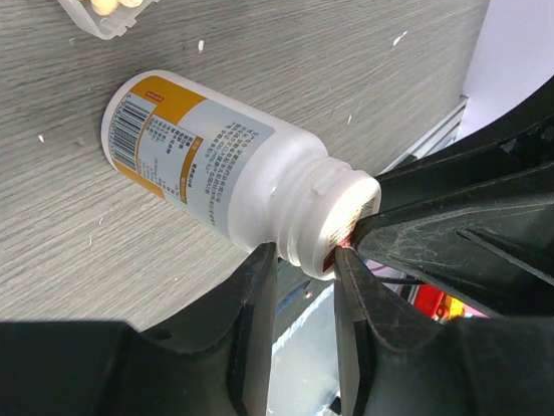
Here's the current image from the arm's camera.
Query: Is the white round plastic bottle near (217, 165) in front of the black barcode near (124, 135), as seen from the camera?
Result: yes
Query: is the camera less than 3.7 cm away from the spot at pixel (361, 371)
Result: no
Query: Which sits in front relative to the camera, the spot at pixel (376, 194) or the spot at pixel (495, 105)?
Result: spot at pixel (376, 194)
Query: What's the depth of the spot at pixel (483, 256) in this frame in cm? Round it.
Result: 15
Query: depth of the spot at pixel (226, 226)
In cm, please. Round it.
Result: 15
